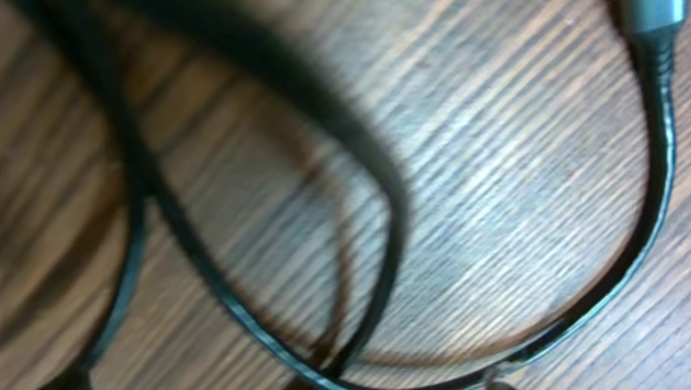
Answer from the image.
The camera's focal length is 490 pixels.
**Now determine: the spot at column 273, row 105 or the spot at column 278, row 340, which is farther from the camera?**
The spot at column 278, row 340.

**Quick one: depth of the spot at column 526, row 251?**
146 millimetres.

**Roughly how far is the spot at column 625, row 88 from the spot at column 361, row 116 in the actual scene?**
68 millimetres.

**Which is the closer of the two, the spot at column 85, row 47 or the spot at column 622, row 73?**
The spot at column 85, row 47.

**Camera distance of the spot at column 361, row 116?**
113 millimetres.

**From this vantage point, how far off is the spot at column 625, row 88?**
130 millimetres.

